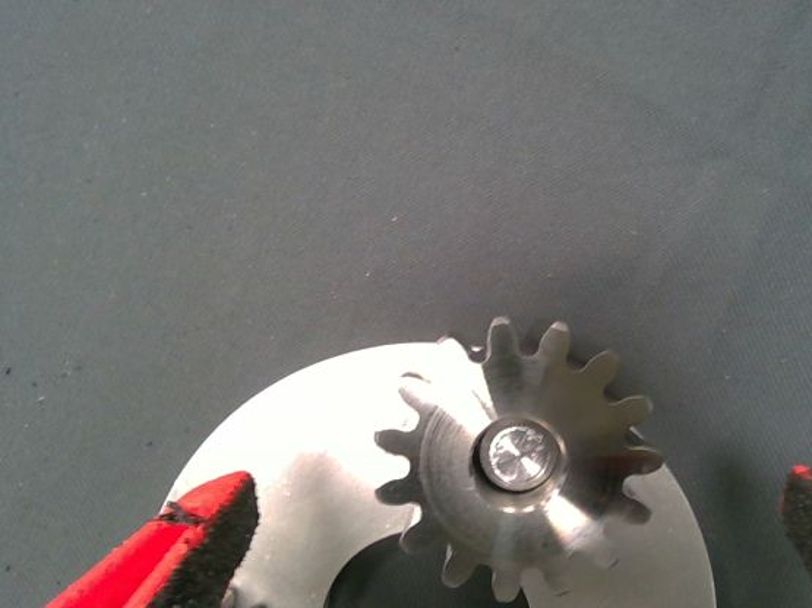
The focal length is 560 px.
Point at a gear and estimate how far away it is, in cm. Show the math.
Location: (521, 453)
Edge pixels: (401, 539), (619, 400)
Apparent span = √((619 − 401)² + (539 − 400)²) = 259 px
Actual span ≈ 4.2 cm
Distance = focal length × actual span ÷ apparent span = 560 × 4.2 ÷ 259 = 9.1 cm
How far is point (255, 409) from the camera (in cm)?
12.0
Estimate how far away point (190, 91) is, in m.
0.13
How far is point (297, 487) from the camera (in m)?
0.12
